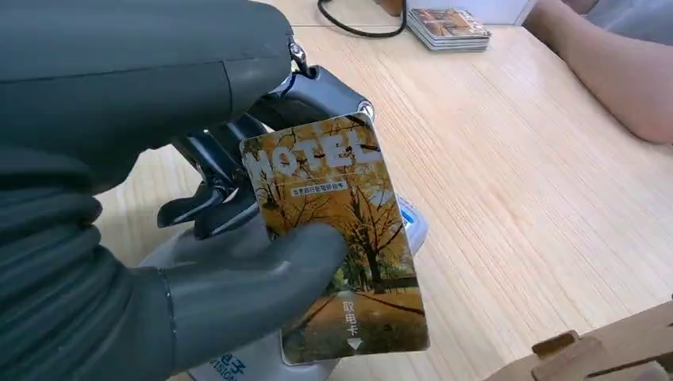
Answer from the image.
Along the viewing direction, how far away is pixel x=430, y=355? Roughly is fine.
Its depth is about 188 mm.

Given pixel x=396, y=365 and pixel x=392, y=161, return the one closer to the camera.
It's pixel x=396, y=365.

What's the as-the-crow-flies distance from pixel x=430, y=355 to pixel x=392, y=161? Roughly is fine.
Somewhere around 146 mm.

